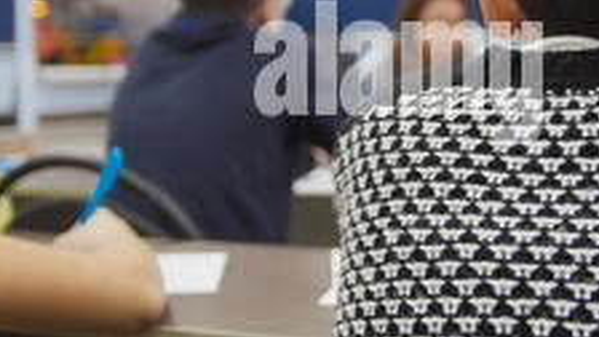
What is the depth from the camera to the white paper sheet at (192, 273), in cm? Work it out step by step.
Edges: (156, 258), (228, 257)
Actual size across the view: about 7.5 cm
Size in the image = sqrt((228 - 156)^2 + (258 - 257)^2) = 72 px
Focal length: about 990 px
Depth = focal length * actual size / size in the image = 990 * 7.5 / 72 = 103.1 cm
